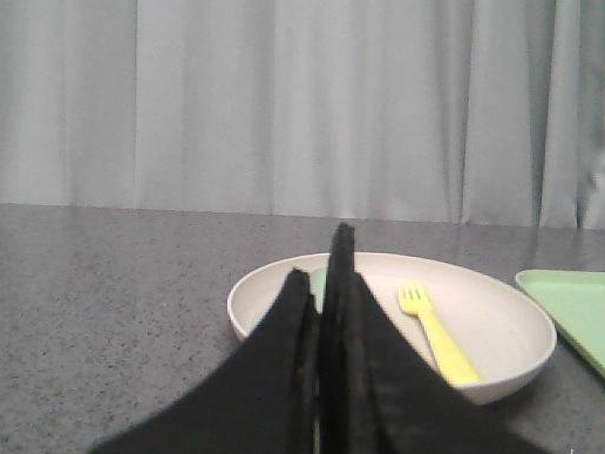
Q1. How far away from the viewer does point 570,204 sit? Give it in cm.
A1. 78.0 cm or so.

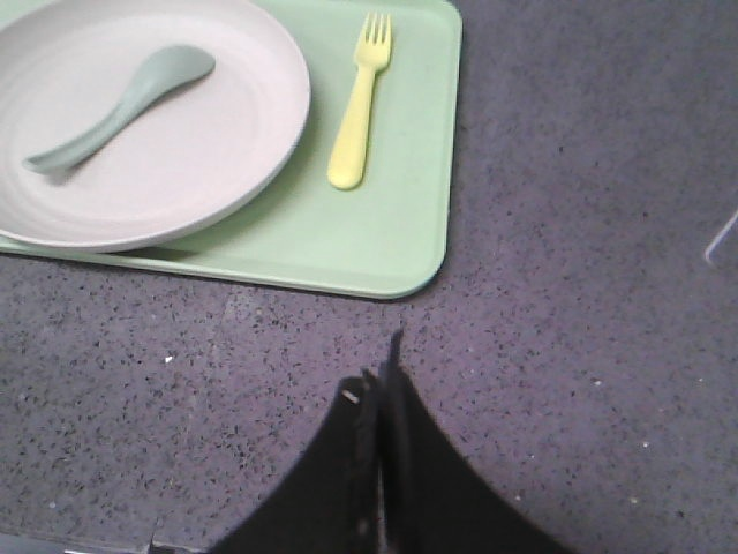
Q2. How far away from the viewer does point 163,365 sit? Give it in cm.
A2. 29.4 cm or so.

